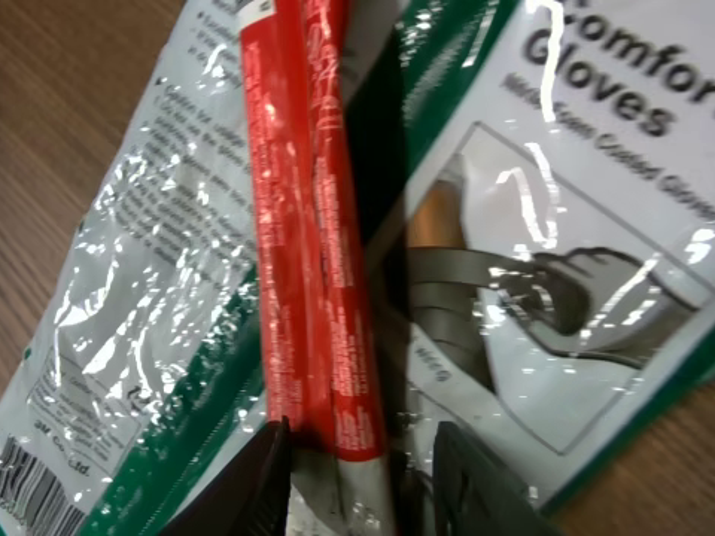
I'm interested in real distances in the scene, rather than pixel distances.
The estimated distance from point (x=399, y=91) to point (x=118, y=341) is 3.9 in.
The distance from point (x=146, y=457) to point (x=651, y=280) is 5.0 in.
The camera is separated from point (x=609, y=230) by 3.2 in.
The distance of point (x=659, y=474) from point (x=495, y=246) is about 2.1 in.
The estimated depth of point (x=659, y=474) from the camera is 3.6 in.
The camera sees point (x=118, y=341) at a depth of 5.2 in.
